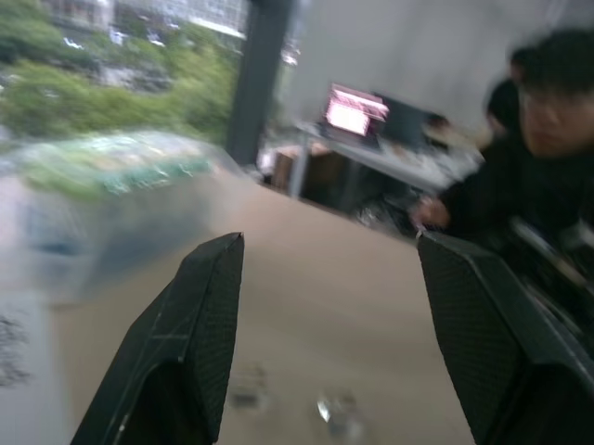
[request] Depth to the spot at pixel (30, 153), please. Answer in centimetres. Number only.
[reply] 39.5
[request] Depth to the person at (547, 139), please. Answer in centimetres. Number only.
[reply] 87.2
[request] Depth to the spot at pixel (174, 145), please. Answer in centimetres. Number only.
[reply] 53.2
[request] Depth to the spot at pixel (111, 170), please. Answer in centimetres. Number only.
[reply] 40.9
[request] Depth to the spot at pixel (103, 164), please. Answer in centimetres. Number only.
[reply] 41.5
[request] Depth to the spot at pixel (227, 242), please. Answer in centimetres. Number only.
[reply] 8.9
